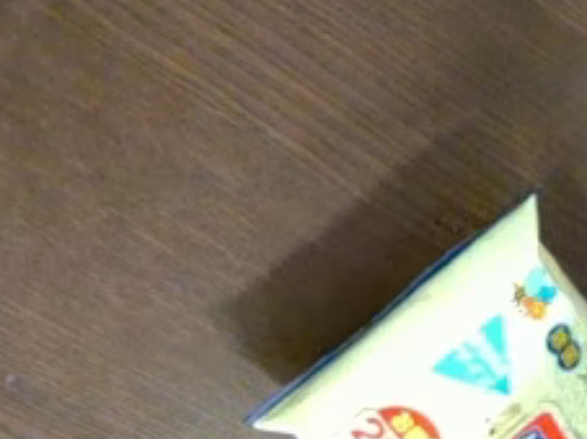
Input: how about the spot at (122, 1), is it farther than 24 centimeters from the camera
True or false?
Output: true
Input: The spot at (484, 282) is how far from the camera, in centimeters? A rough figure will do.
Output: 32 centimeters
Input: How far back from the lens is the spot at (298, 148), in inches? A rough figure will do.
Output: 13 inches
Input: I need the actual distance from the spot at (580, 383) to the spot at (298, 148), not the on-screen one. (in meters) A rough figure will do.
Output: 0.14 meters
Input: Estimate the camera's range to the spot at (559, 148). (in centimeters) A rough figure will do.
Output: 35 centimeters
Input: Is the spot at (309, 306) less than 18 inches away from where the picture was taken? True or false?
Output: true
